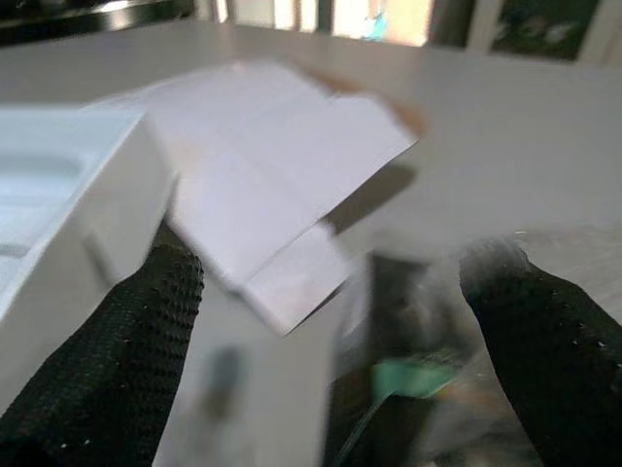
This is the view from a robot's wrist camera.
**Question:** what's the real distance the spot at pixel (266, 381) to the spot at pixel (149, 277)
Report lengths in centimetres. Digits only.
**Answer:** 6.8

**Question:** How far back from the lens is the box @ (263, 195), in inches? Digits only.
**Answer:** 7.3

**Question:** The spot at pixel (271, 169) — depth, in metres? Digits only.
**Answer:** 0.195

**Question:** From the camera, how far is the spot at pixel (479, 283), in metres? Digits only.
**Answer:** 0.094

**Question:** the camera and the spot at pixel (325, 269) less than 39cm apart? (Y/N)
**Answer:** Y

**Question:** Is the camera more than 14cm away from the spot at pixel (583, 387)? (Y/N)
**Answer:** N

